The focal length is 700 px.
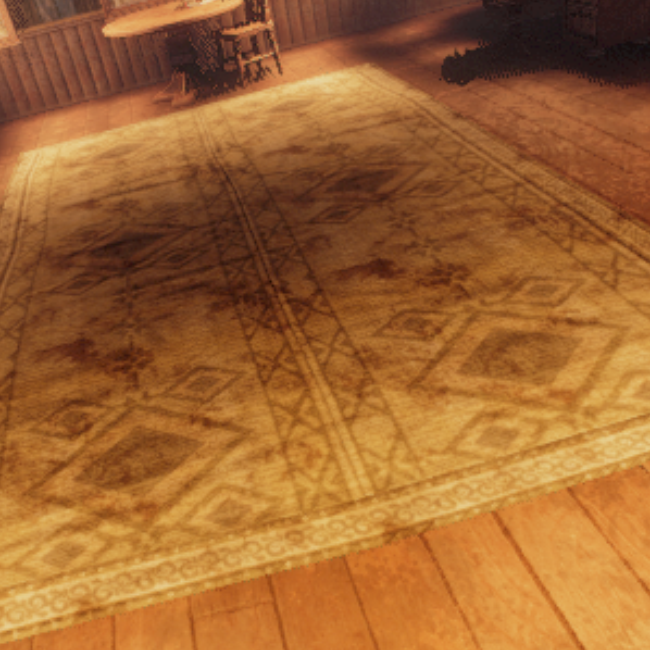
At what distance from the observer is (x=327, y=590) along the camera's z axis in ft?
6.70

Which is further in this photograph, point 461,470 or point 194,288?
point 194,288

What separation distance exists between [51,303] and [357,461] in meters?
2.19

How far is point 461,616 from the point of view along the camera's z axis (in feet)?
6.32

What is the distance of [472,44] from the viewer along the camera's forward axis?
7019mm

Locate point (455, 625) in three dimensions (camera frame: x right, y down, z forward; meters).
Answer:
(0.35, 0.82, 1.91)

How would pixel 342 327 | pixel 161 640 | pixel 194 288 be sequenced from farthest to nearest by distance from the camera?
pixel 194 288, pixel 342 327, pixel 161 640

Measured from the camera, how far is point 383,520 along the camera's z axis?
2.20 m

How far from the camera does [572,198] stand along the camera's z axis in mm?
3855

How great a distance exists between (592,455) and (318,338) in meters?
1.23

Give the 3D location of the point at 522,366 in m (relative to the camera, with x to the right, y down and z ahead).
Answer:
(0.74, 0.17, 2.74)

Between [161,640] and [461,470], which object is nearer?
[161,640]

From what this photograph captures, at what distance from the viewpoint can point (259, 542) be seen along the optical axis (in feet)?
7.16

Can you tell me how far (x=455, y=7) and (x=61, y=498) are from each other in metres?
7.90

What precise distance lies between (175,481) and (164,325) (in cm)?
111

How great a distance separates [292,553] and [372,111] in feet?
13.9

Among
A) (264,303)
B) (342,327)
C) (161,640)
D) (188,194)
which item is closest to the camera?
(161,640)

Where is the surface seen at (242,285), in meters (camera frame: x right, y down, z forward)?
(-0.44, -0.20, 3.59)

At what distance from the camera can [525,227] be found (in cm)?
365

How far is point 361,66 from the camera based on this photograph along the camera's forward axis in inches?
273

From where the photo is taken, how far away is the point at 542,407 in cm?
254

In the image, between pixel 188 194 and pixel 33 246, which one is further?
pixel 188 194

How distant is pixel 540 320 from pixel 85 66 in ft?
21.9
